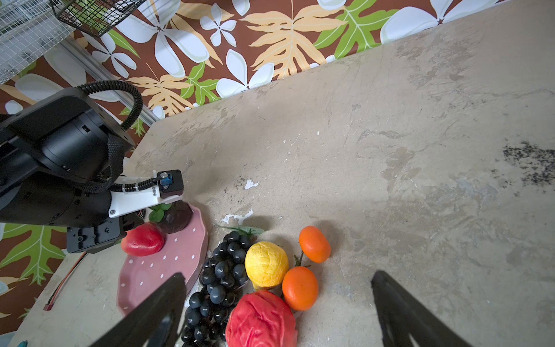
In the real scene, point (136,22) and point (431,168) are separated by 76 centimeters, point to point.
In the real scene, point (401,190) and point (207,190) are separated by 36 centimeters, point to point.
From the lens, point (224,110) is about 59 centimeters away.
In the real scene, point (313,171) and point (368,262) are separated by 15 centimeters, point to point.
